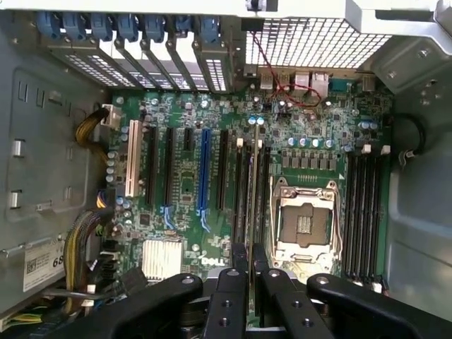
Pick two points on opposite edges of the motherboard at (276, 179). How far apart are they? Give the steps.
Physical size ~ 31.5 cm
Edges: (106, 179), (388, 180)
Apparent size = sqrt((388 - 106)**2 + (180 - 179)**2) = 282 px
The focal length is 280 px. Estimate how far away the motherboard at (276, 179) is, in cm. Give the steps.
Depth = focal length * physical size / apparent size = 280 * 31.5 / 282 = 31.3 cm
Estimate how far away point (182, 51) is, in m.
0.22
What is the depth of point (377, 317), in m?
0.08
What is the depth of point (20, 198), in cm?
20.8
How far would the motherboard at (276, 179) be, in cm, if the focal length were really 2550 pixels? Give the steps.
Depth = focal length * physical size / apparent size = 2550 * 31.5 / 282 = 284.8 cm
